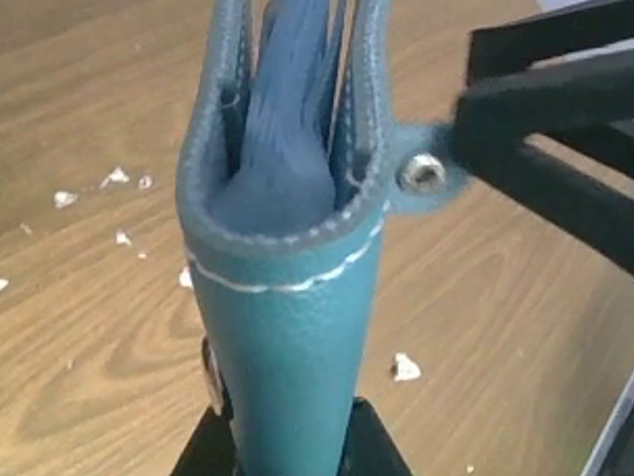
The estimated distance from the dusty-blue card holder at (282,339) to pixel (614,11) is 15.3 cm.
The depth of the dusty-blue card holder at (282,339) is 5.7 cm.
Of the pair pixel (545,128) and pixel (614,11), the one farther out is pixel (614,11).
